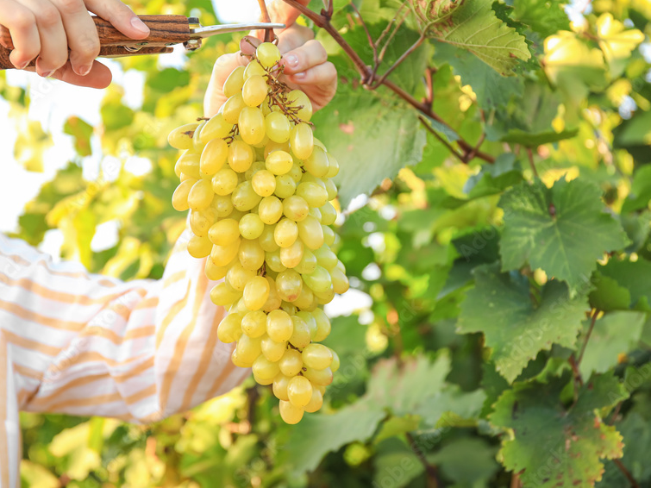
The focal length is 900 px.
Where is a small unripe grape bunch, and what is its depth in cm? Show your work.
Position in the image: (265, 229)
Edges: (239, 66), (296, 421)
Size in pixels = sqrt((296 - 239)^2 + (421 - 66)^2) = 360 px
Actual size: about 24.7 cm
Depth = focal length * actual size / size in pixels = 900 * 24.7 / 360 = 61.8 cm
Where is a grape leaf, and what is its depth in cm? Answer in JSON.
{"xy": [465, 22], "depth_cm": 68.6}
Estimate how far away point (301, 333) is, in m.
0.617
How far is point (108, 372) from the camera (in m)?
0.952
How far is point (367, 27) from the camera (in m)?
0.810
